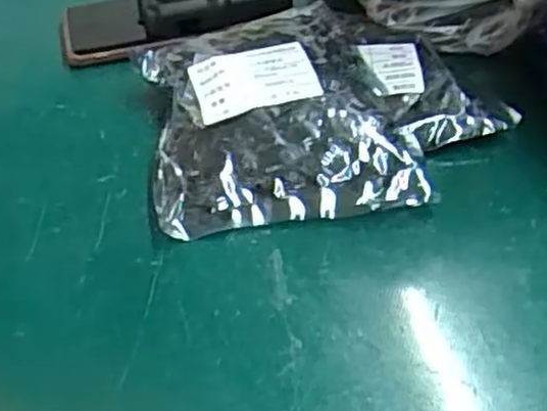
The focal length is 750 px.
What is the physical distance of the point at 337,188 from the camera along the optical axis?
0.394 m

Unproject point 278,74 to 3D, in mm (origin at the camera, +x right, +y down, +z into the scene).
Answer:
(3, -74, 425)

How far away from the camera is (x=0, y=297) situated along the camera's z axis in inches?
14.01

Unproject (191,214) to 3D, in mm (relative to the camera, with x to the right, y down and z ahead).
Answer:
(-43, 5, 394)

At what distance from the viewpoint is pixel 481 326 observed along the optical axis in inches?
13.29

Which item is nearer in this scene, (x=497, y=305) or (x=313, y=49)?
(x=497, y=305)

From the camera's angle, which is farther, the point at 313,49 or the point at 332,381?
the point at 313,49

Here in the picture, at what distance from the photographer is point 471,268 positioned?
1.198 feet

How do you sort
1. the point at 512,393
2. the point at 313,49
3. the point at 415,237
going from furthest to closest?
the point at 313,49, the point at 415,237, the point at 512,393

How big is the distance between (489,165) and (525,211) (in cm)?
4.3

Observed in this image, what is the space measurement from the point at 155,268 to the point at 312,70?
147 mm

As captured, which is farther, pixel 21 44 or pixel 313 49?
pixel 21 44

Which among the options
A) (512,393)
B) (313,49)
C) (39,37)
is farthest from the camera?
(39,37)

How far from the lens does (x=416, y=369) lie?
32.3cm

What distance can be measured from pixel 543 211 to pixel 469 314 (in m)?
0.081

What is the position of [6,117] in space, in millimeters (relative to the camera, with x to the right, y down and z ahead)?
(-174, -57, 482)

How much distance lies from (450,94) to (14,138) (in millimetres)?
267

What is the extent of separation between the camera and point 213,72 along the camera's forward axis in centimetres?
43.4

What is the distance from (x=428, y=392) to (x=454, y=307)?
0.157 ft

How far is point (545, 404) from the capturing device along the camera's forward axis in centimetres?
30.7

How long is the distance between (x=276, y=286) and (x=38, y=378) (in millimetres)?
116

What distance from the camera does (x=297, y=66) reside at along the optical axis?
431 mm

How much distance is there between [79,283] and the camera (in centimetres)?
36.4
